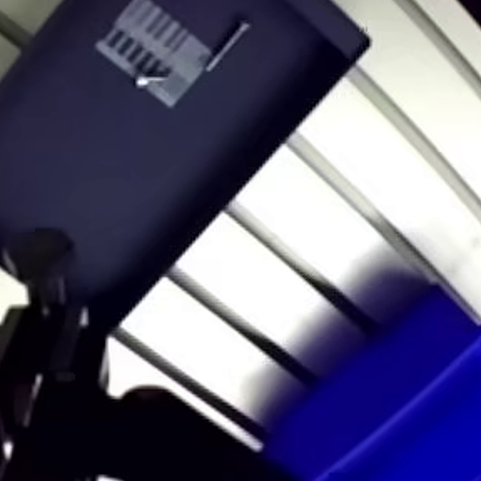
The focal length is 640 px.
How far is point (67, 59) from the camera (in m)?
0.31
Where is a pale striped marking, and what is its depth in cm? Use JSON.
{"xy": [151, 42], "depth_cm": 30.6}
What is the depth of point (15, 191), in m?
0.34
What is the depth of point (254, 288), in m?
0.37
